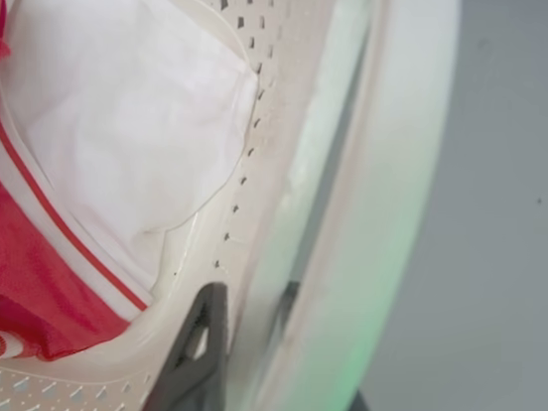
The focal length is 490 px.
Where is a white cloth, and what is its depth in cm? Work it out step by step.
Location: (121, 86)
Edge pixels: (2, 122), (218, 38)
Size in pixels = √((218 − 2)² + (122 − 38)²) = 232 px
True size ≈ 10.2 cm
Depth = focal length × true size / size in pixels = 490 × 10.2 / 232 = 21.5 cm
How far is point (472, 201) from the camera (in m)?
0.236
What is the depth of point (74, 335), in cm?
22.3
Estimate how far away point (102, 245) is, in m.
0.224
